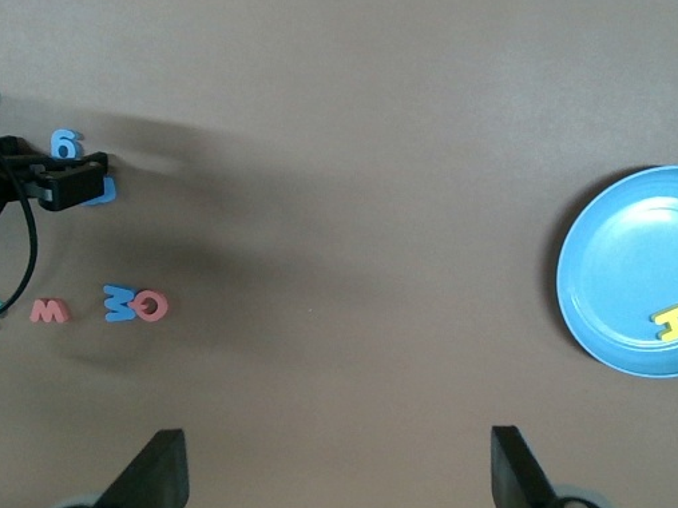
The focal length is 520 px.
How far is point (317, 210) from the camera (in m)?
0.496
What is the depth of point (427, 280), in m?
0.502
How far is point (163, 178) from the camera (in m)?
0.498
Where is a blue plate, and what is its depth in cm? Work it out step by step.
Location: (670, 270)
Opposite edges: (669, 166), (669, 376)
Span in the image = 376 - 166 = 210 px
Actual span ≈ 19.6 cm
Depth = focal length × actual span / span in the image = 520 × 19.6 / 210 = 48.5 cm
